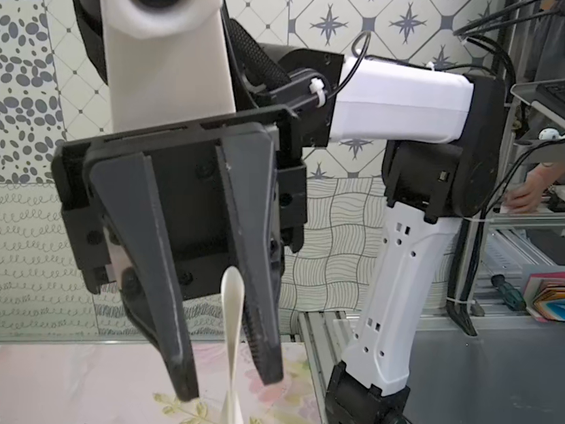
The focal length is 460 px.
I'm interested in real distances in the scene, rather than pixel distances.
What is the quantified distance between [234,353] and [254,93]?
0.171 m

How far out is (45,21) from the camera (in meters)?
0.649

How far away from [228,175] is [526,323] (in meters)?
0.897

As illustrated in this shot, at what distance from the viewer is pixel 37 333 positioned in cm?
85.6

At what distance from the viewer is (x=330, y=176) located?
0.797 meters

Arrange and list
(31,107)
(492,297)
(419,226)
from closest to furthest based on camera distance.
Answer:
(419,226), (31,107), (492,297)

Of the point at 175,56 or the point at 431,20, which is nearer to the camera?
the point at 175,56

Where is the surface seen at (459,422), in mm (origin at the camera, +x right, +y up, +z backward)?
(250, -284, -690)

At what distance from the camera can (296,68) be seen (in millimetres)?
288

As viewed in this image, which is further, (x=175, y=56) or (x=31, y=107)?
(x=31, y=107)

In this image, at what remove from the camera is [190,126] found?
0.179 metres

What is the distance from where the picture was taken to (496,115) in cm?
43.7

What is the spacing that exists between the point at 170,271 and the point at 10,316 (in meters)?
0.880

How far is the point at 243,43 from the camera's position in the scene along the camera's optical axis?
10.85 inches

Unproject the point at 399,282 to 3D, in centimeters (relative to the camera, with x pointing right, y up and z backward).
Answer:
(11.6, -6.8, -48.6)

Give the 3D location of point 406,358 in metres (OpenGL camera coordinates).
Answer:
(0.133, -0.152, -0.524)

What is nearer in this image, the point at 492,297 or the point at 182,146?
the point at 182,146

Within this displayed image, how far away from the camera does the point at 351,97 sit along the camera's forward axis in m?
0.340

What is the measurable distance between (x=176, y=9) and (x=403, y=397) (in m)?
0.505

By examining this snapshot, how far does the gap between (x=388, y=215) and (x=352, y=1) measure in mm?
358

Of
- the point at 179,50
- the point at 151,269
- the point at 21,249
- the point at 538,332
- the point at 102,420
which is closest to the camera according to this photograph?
the point at 151,269

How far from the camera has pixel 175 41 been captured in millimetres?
157

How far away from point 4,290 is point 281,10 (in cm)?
68.3
